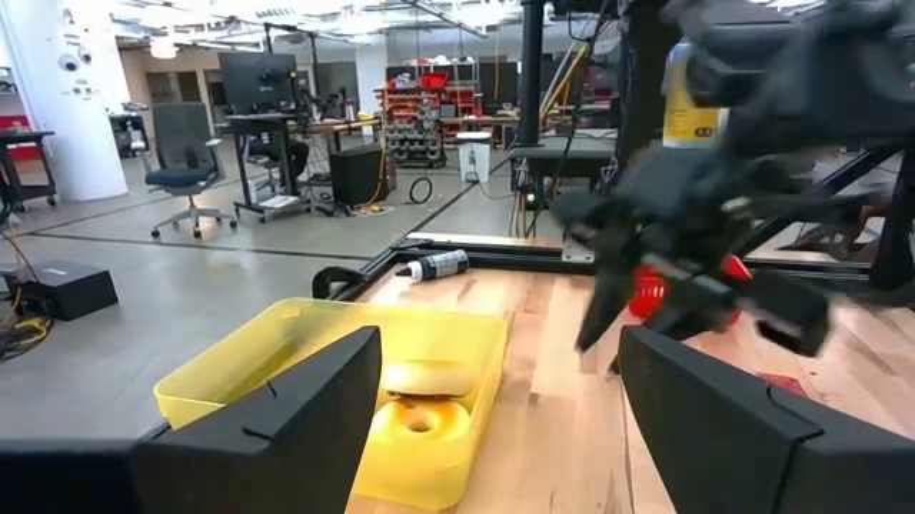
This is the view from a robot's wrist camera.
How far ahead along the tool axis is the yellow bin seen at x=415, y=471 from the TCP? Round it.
About 15 centimetres, forward only.

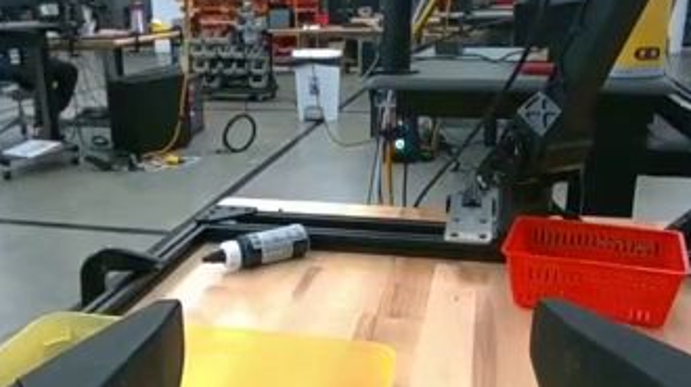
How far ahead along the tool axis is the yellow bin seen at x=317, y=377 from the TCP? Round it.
About 29 centimetres, forward only.

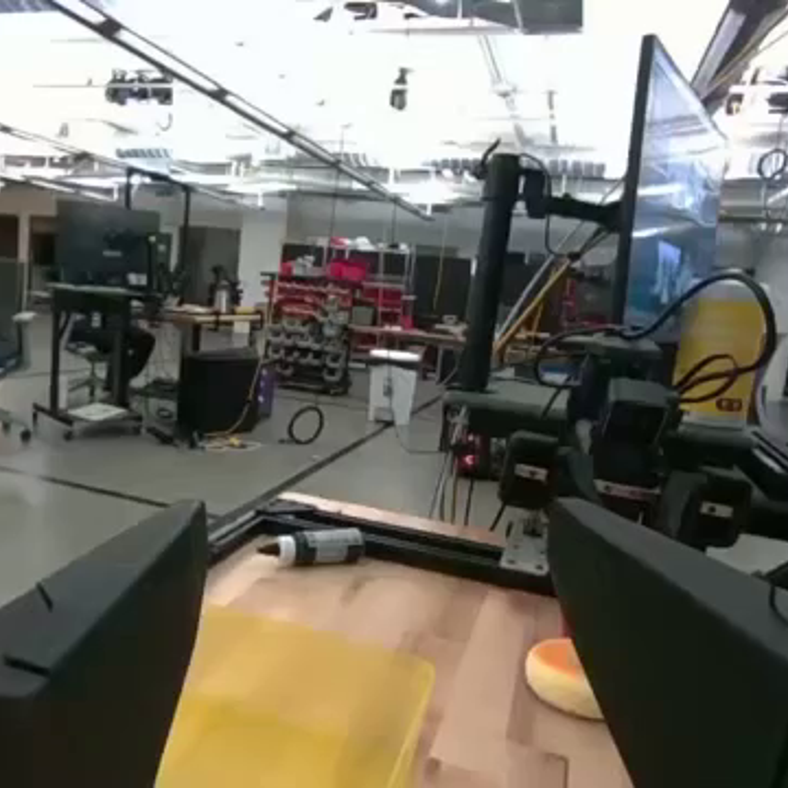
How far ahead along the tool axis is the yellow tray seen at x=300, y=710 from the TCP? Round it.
About 29 centimetres, forward only.

